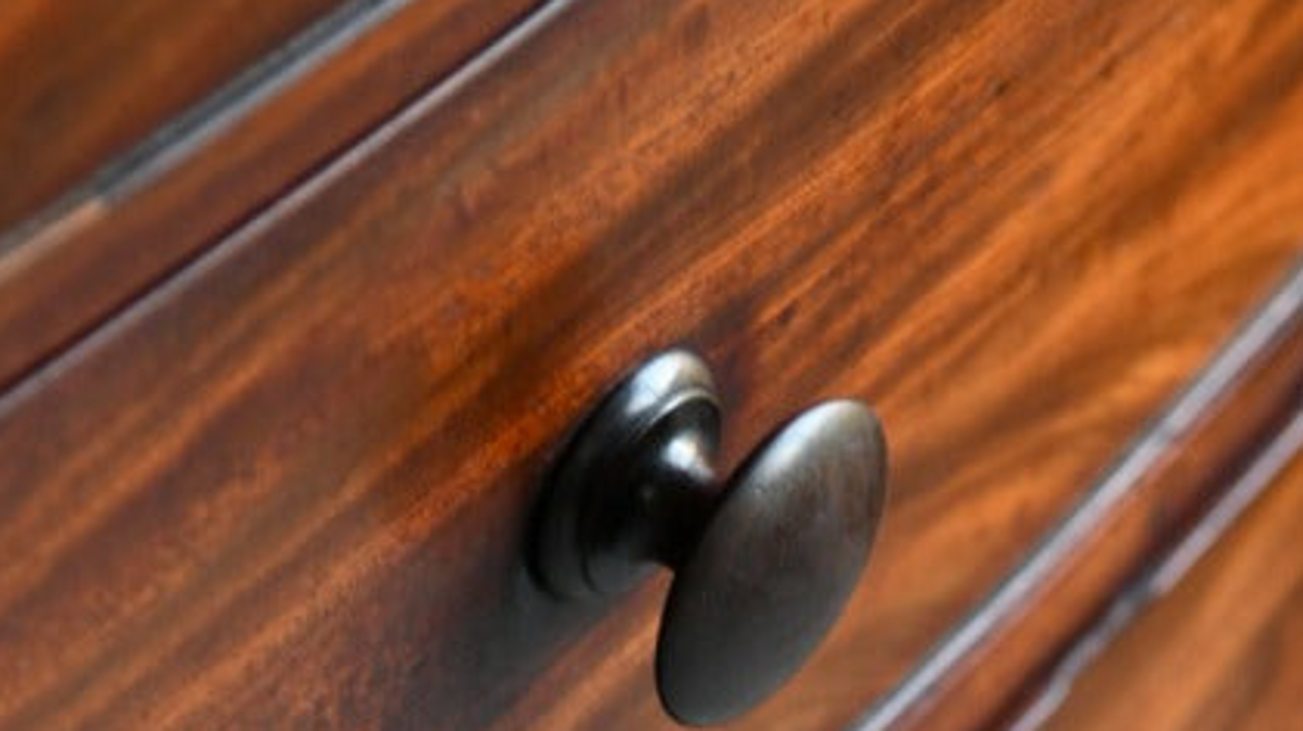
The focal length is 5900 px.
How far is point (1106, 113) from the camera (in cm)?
94.4
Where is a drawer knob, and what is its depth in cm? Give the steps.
Position in the image: (713, 531)
Endpoints: (561, 453), (846, 599)
Span in the image = √((846 - 561)² + (599 - 453)²) = 320 px
Real span ≈ 4.8 cm
Depth = focal length · real span / span in the image = 5900 · 4.8 / 320 = 88.5 cm
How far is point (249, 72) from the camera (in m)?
0.793
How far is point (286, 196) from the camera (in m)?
0.808
